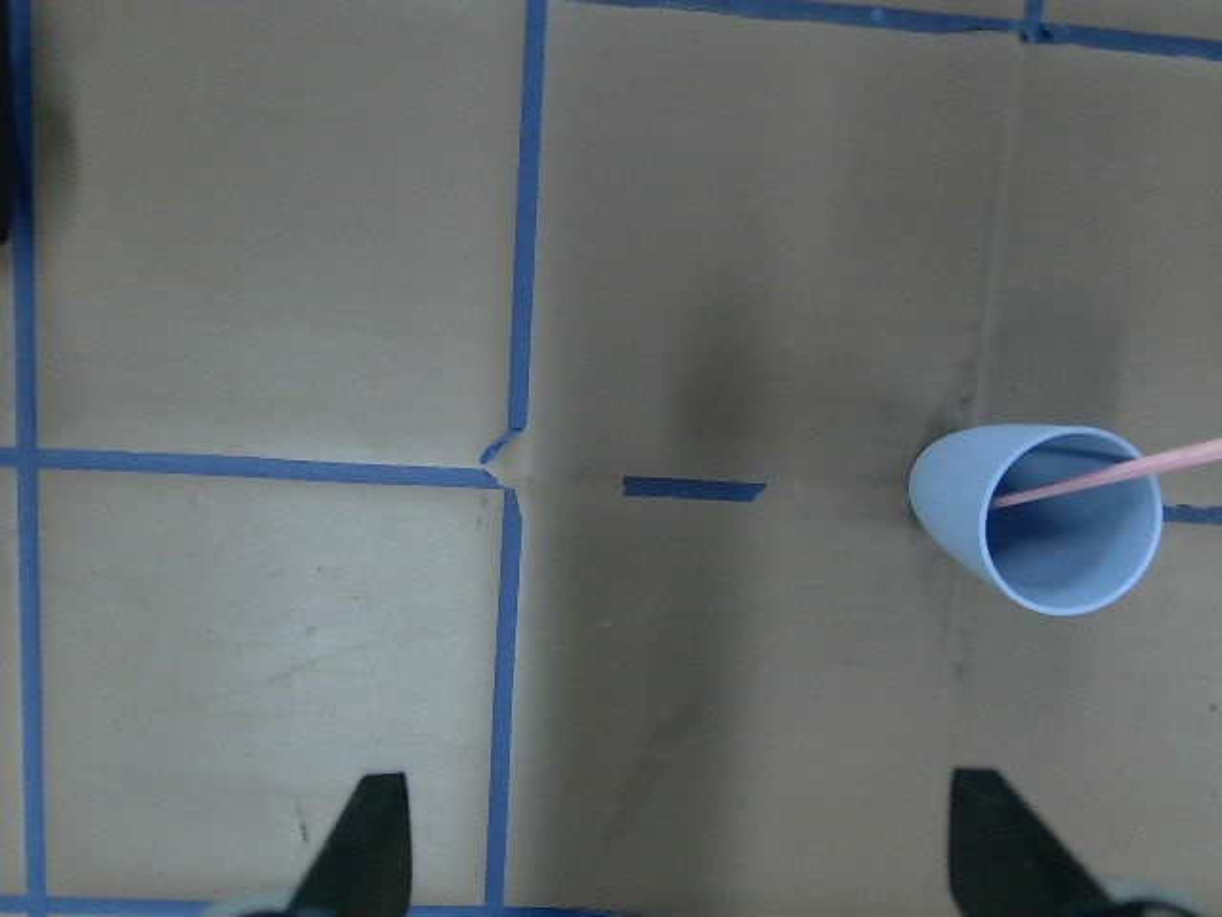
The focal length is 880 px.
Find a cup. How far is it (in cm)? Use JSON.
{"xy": [1037, 518], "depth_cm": 44.1}
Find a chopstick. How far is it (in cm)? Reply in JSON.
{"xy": [1129, 467], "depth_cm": 35.0}
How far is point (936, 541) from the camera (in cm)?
46.9
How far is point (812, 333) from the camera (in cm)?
45.2
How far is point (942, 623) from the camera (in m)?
0.475
